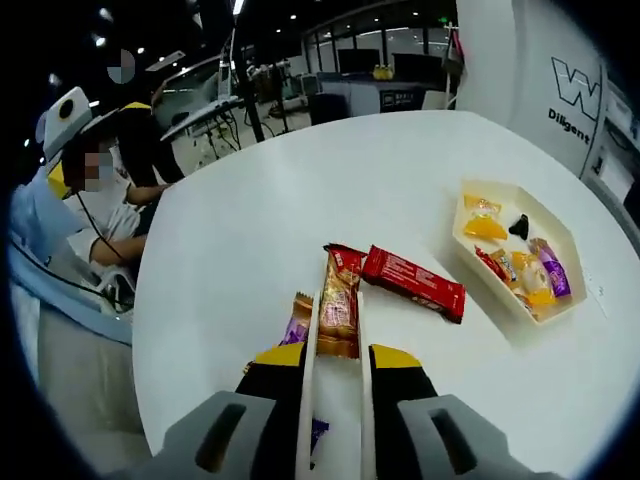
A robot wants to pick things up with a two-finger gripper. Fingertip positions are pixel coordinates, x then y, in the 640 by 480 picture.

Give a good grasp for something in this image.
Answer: [[393, 321], [406, 253]]

